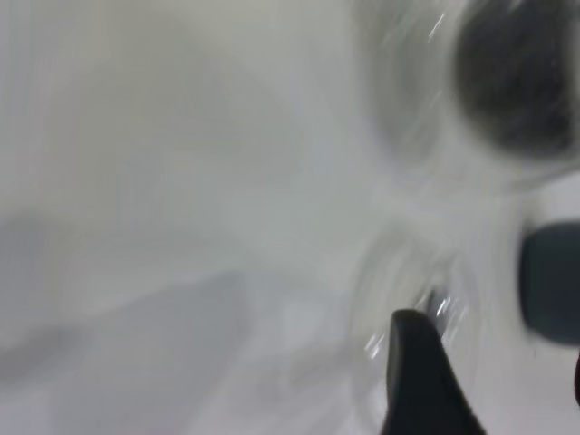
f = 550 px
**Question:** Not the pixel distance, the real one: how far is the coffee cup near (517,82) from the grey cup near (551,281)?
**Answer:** ~225 mm

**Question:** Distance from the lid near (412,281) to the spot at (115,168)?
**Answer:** ~166 mm

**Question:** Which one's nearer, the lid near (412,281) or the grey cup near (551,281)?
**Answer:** The lid

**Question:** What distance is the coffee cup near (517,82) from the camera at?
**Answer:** ~203 mm

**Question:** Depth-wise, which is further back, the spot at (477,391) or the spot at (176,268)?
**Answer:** The spot at (477,391)

